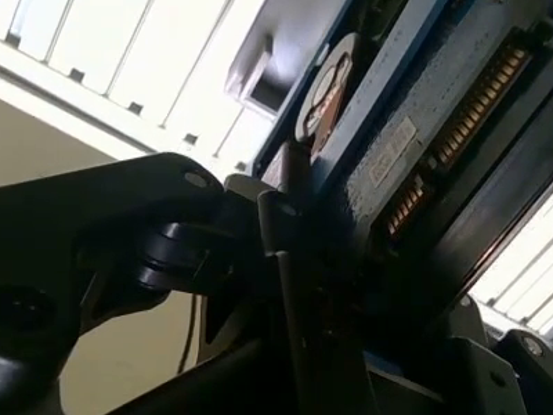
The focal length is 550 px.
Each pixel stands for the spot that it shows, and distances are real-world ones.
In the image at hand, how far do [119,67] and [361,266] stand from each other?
11.64 inches

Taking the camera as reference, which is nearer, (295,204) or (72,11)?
(295,204)

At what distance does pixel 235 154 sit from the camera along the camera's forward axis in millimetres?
384

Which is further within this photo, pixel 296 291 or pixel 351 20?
pixel 351 20

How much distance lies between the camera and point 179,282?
10.2 centimetres

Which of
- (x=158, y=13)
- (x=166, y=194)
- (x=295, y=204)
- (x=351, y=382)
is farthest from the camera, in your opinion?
(x=158, y=13)

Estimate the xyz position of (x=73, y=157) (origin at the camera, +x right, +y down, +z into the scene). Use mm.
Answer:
(-139, -34, 390)

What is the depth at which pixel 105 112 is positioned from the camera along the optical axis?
373 mm

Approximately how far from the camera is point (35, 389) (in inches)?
2.49

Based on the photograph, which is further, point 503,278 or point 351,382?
point 503,278

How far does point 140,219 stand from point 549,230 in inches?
15.52

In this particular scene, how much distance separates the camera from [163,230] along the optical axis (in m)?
0.098

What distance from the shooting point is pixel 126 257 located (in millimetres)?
96

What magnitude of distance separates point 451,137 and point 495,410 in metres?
0.047

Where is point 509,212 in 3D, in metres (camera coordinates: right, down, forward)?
(0.041, 0.001, 0.092)

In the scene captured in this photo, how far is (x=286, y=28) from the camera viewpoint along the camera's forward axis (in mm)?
336

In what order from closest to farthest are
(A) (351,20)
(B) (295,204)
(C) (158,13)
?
(B) (295,204) < (A) (351,20) < (C) (158,13)

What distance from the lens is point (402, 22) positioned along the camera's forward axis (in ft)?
0.409

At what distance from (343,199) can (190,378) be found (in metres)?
0.059

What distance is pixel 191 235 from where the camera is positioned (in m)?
0.100

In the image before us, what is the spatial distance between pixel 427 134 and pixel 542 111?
2.1 centimetres

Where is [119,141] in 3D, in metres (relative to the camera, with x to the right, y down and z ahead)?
(-0.105, -0.044, 0.381)

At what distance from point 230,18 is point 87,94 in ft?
0.347
